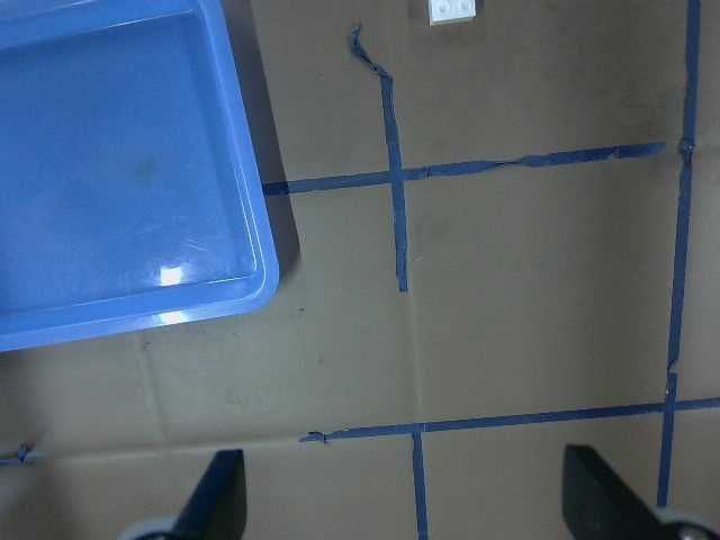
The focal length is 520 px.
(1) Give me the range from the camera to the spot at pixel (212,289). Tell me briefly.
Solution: Roughly 459mm from the viewpoint.
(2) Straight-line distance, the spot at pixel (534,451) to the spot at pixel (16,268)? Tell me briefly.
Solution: ~509mm
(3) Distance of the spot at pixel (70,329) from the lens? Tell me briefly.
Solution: 447mm or so.
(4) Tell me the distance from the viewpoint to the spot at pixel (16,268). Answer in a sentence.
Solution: The depth is 461mm.
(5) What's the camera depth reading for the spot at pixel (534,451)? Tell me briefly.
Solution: Maybe 504mm.
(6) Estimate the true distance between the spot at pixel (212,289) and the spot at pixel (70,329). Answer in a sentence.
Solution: That's roughly 124mm.
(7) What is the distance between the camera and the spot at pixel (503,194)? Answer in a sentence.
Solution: The camera is 436mm from the spot at pixel (503,194).
